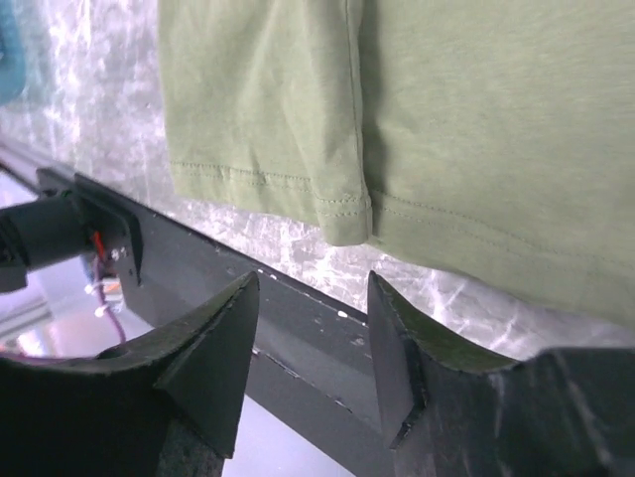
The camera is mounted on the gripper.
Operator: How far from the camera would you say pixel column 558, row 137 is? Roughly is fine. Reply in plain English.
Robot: Looks like 0.12 m.
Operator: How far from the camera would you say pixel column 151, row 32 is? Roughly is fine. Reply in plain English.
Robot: Looks like 0.24 m.
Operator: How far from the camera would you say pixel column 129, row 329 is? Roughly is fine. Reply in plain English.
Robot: Looks like 0.42 m.
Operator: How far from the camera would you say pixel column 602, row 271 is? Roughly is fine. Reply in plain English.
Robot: Looks like 0.13 m.
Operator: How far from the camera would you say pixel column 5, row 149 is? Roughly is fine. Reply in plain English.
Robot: Looks like 0.51 m.
